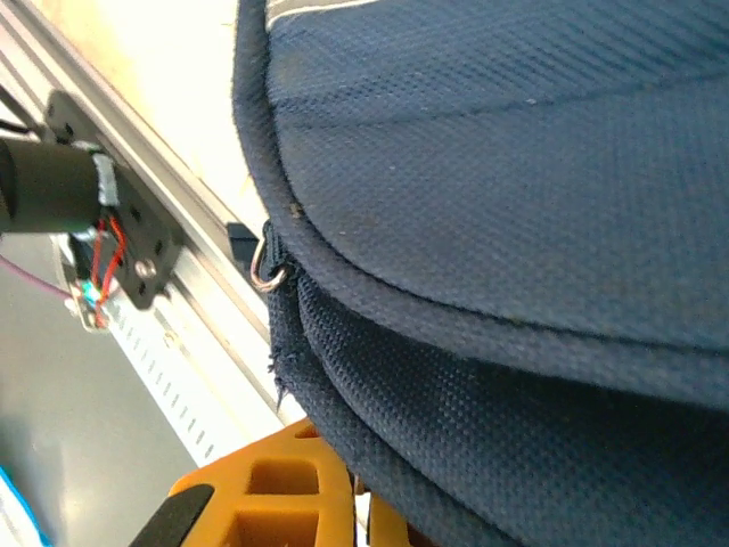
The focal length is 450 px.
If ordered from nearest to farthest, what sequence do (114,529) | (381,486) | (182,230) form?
(381,486) → (182,230) → (114,529)

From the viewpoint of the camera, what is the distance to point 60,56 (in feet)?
1.210

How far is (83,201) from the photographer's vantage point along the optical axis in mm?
297

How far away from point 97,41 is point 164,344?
237 mm

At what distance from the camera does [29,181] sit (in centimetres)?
27.1

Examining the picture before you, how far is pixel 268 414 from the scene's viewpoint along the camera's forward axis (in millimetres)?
257

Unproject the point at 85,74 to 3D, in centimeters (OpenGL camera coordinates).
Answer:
(-22.2, 15.7, -34.9)

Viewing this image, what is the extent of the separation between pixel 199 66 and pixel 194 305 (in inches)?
5.88

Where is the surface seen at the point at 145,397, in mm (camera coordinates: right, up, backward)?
(-165, -93, -329)

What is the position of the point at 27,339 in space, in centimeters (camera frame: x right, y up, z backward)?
(-34.1, -6.7, -44.3)

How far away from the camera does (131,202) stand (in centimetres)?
30.0

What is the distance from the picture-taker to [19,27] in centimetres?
40.5

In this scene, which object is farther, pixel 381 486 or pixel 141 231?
pixel 141 231

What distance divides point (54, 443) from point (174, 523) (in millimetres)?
481

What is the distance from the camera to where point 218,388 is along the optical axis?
28.1 cm

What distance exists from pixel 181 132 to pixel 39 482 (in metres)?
0.406

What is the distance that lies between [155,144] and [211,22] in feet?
0.295

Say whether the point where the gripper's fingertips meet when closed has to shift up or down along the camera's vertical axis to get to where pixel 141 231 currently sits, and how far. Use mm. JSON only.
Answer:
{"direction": "up", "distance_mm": 63}

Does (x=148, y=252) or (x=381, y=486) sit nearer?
(x=381, y=486)

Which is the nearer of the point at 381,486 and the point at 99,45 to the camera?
the point at 381,486

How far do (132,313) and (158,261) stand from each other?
66 millimetres

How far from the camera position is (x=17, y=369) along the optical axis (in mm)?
464

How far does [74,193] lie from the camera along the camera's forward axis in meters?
0.292

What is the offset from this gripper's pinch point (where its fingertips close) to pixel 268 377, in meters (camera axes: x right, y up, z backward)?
(-0.057, -0.025, -0.161)

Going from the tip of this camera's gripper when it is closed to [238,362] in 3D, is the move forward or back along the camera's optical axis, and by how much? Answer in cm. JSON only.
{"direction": "forward", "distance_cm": 17.4}

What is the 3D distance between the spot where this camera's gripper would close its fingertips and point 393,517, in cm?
3.8

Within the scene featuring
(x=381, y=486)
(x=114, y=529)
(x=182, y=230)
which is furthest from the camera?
(x=114, y=529)
